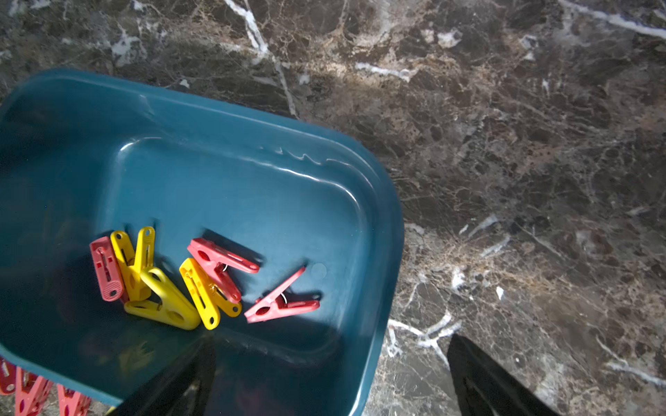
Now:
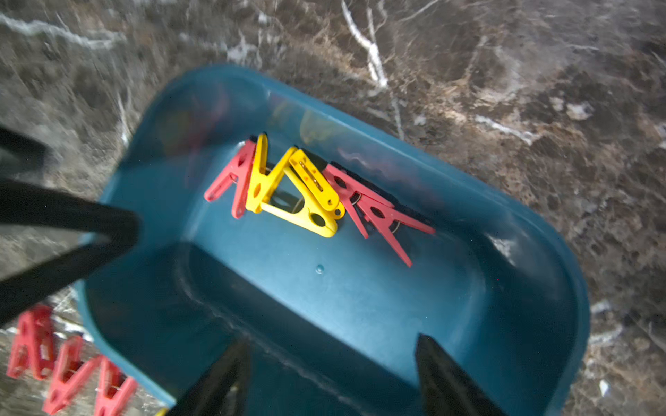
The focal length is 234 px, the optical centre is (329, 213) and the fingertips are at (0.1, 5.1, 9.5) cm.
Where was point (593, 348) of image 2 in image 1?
[487, 259]
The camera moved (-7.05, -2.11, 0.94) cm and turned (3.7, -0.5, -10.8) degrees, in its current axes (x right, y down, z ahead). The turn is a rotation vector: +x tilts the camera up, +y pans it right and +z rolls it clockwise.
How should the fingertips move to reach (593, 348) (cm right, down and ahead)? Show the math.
Same point in image 1: (487, 259)
Lens distortion: small
Corrected for the turn = (487, 259) rotated by (-3.7, 0.5, 10.8) degrees = (480, 305)
Shift in x = 480 - 593 = -113 px
Pixels from centre = 480 - 329 = 151 px
Depth = (focal length · move right - pixels from centre · move ahead) / shift = (234 · (-7.05) - 151 · 0.94) / (-113) = (-1649.7 - 141.94) / (-113) = -1791.64 / (-113) = 15.9 cm
Right of the camera ≈ 18.1 cm
Down from the camera ≈ 8.6 cm
From the fingertips = (right, down, depth) - fingertips = (18.1, 8.6, 15.9) - (0.1, 5.1, 9.5) = (18.0, 3.5, 6.4) cm
Between the fingers? no
